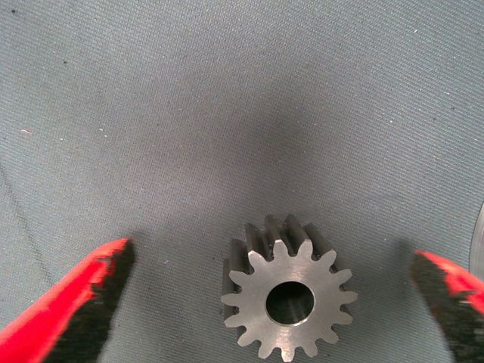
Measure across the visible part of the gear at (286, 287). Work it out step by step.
Actual size ≈ 3.7 cm
Opposite edges: (234, 327), (334, 251)
Size in the image = sqrt((334 - 234)^2 + (327 - 251)^2) = 126 px
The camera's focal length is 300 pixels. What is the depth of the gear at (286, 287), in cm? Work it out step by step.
Depth = focal length * actual size / size in the image = 300 * 3.7 / 126 = 8.8 cm
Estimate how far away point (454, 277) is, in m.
0.076
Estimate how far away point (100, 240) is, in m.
0.104
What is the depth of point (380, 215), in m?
0.109
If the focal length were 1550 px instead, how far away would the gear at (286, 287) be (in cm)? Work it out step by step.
Depth = focal length * actual size / size in the image = 1550 * 3.7 / 126 = 45.5 cm
